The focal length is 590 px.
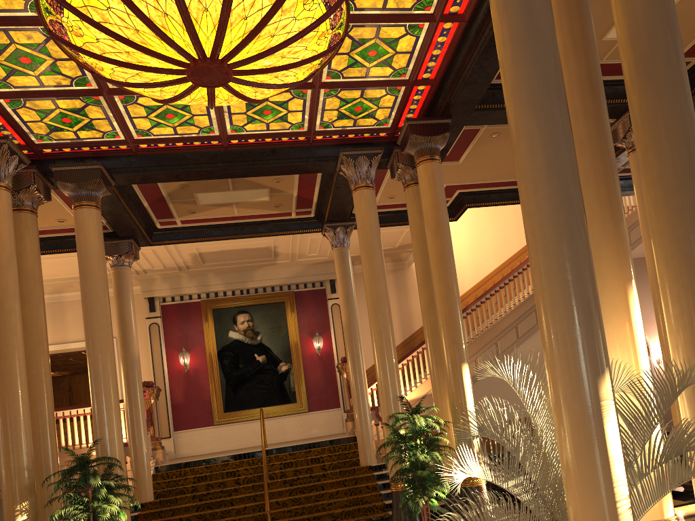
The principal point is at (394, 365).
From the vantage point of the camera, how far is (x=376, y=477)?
37.3ft

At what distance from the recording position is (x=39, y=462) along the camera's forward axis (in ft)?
25.3

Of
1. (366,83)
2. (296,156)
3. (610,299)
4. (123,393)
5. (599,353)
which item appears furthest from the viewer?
(123,393)

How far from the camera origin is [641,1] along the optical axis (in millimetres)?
3554

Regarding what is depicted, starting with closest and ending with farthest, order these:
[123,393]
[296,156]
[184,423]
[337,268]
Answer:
[296,156]
[123,393]
[337,268]
[184,423]

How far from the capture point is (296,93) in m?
7.64

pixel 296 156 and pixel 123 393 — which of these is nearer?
pixel 296 156

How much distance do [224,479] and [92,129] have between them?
21.4 feet

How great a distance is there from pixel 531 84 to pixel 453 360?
16.4 feet

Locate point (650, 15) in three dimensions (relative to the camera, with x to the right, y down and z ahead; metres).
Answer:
(1.51, -2.10, 3.53)

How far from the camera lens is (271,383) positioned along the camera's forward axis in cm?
1632

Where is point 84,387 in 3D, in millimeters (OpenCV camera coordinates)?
(-10793, 748, 20598)

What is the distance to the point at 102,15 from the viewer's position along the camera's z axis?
5277mm

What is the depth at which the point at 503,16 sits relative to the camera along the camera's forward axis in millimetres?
3426

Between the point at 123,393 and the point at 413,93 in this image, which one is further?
the point at 123,393

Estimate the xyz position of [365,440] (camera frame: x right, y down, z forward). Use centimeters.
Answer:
(-55, 149, 1174)

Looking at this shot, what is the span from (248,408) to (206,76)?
1114cm

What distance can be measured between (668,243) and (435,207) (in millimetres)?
5083

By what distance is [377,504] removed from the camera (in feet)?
34.4

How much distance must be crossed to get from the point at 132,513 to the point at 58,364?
9179mm

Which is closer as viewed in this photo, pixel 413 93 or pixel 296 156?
pixel 413 93

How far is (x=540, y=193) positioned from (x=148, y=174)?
7.19 meters

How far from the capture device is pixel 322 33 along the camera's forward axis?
609cm
